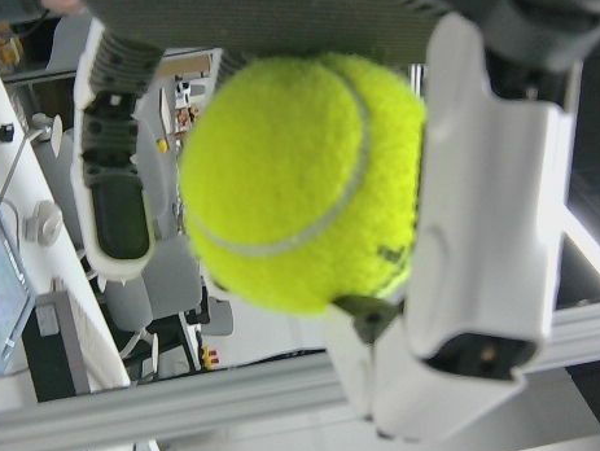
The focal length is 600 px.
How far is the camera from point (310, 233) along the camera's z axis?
112mm

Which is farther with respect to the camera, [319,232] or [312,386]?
[312,386]

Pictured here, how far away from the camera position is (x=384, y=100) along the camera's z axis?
0.371 ft

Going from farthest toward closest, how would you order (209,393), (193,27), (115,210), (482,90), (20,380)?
(20,380)
(209,393)
(115,210)
(193,27)
(482,90)

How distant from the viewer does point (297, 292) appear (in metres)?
0.12

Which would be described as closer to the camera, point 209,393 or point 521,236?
point 521,236

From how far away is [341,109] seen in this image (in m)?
0.11

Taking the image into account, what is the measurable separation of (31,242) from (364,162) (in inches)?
44.40

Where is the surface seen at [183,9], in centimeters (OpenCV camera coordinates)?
(-2.0, -3.6, 9.9)

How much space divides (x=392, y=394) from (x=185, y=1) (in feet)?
0.23

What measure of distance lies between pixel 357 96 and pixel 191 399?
1.869 feet

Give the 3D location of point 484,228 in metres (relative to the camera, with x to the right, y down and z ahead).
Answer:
(0.024, 0.000, 0.078)

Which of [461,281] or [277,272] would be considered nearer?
[461,281]

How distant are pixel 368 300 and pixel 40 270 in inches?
44.81

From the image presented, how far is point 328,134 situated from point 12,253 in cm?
95.7

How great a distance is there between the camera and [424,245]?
84 millimetres

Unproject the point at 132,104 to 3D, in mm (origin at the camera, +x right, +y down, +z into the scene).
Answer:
(-50, -36, 176)

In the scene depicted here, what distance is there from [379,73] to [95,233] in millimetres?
106

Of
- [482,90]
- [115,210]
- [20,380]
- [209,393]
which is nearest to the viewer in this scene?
[482,90]

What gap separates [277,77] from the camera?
112 mm

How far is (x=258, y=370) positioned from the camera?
2.083 ft

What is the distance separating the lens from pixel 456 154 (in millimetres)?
79

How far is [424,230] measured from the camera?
8.4cm
